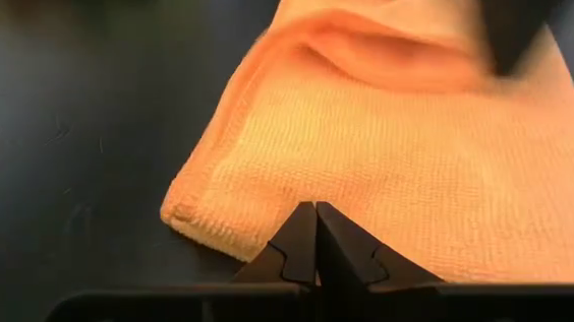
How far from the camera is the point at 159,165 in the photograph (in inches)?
5.39

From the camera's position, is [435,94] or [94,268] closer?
[94,268]

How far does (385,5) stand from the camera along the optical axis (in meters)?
0.18

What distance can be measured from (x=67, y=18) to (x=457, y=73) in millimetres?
234

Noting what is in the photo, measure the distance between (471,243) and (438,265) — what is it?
0.01 meters

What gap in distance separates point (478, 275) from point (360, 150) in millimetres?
59

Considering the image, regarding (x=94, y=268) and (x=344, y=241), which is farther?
(x=94, y=268)

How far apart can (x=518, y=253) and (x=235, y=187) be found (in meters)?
0.10

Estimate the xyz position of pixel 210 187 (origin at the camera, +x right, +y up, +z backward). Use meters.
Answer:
(-0.028, -0.010, -0.121)

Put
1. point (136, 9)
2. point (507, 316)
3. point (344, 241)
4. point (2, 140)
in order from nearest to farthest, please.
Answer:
point (507, 316) → point (344, 241) → point (2, 140) → point (136, 9)

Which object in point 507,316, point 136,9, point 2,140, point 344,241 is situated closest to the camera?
point 507,316

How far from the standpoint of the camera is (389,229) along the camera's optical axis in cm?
11.3

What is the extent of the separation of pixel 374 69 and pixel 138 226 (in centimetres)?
12.6

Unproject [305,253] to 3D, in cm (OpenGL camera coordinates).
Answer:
(0.4, -2.0, -7.0)

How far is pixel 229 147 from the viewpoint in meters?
0.13

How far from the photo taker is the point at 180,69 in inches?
6.96

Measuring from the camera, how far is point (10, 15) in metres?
0.21

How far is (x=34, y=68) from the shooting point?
0.579ft

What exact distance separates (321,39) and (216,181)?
0.10 meters

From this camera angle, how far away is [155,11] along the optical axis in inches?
8.47

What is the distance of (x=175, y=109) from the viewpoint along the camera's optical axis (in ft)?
0.52

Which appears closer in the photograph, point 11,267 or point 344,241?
point 344,241

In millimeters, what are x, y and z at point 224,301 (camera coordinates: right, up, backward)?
(-7, -15, -35)
